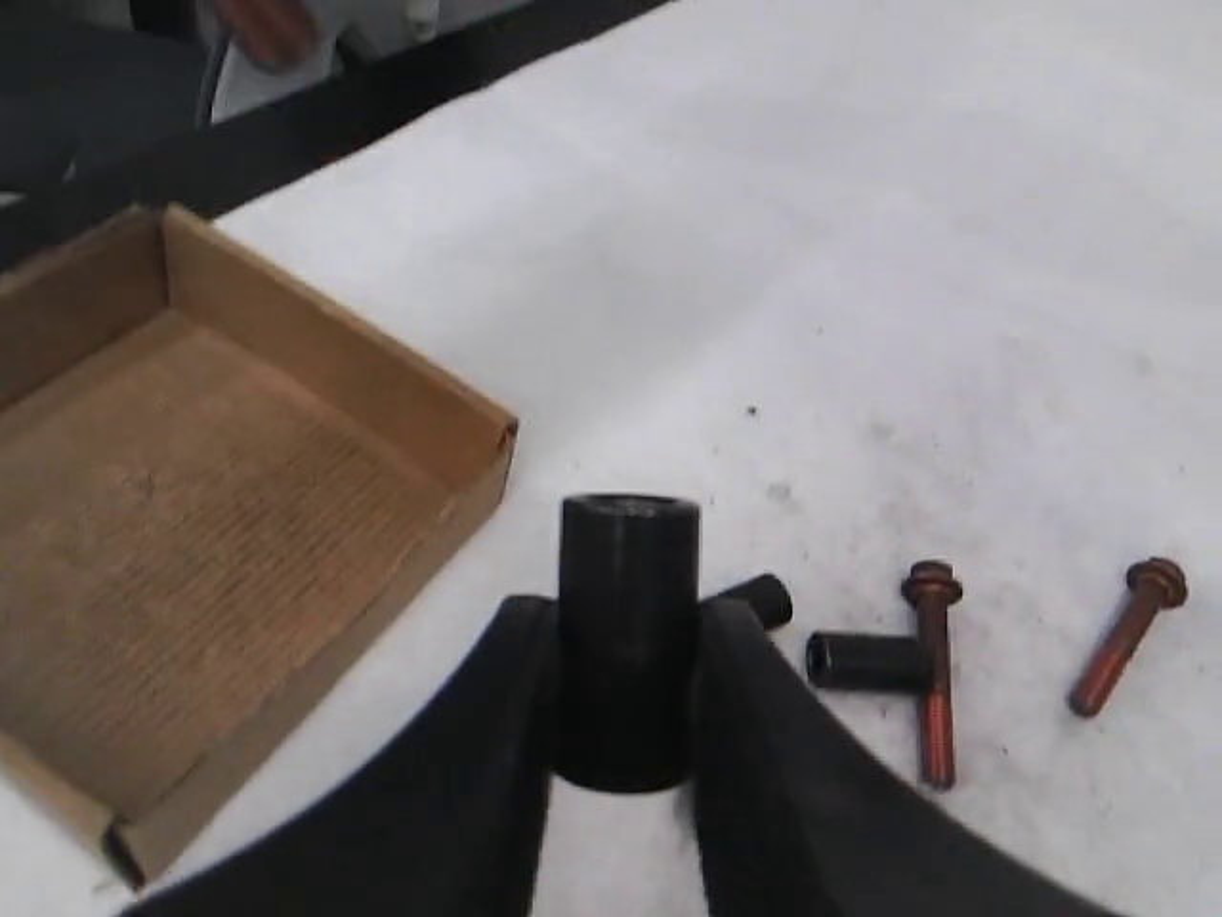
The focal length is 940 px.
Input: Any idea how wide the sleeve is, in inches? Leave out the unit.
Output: 0.6
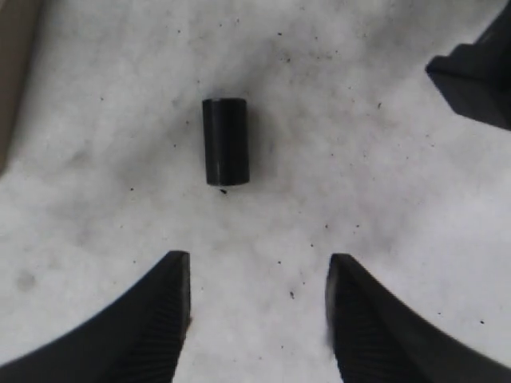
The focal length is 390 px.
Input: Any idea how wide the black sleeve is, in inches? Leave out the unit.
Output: 0.6
